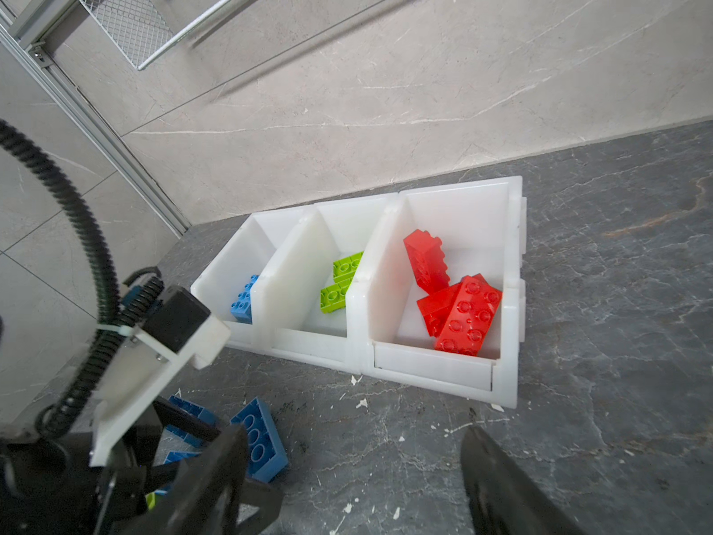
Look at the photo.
camera to the spot at 195,409 distance pls
Report lengths in centimeters.
31.5 centimeters
How far are the spot at 141,474 and the spot at 629,334 from each other, in centimeters?
32.6 centimeters
Tell me how far into the scene the spot at 326,412 sits, measured from the camera. Report lengths in centimeters.
27.9 centimeters
Work out how far the spot at 675,125 is from the camera's viewpoint. Report lengths in centimeters.
37.7 centimeters
